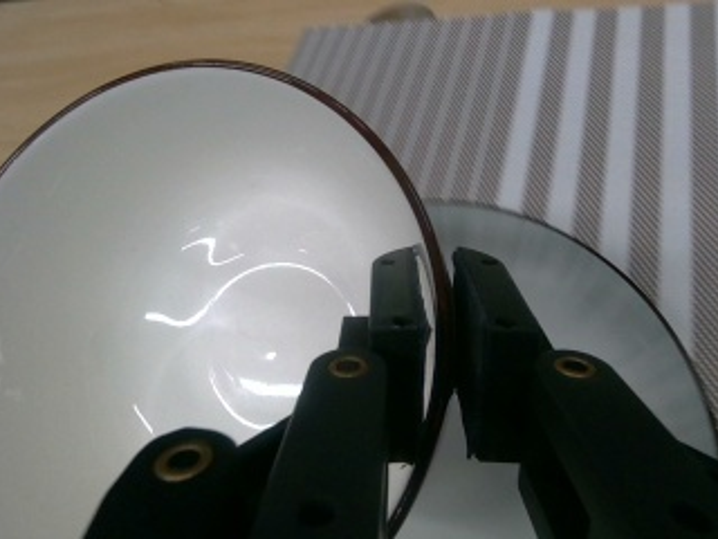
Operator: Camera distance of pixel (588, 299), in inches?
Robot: Depth: 6.6 in.
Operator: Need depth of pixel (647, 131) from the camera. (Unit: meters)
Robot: About 0.215 m.
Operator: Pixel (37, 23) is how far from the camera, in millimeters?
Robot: About 463 mm from the camera.
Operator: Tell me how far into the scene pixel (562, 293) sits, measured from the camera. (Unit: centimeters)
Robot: The camera is 17.3 cm from pixel (562, 293).
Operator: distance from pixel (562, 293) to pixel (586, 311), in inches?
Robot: Straight line: 0.4 in.
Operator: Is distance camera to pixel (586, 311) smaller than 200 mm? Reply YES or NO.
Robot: YES
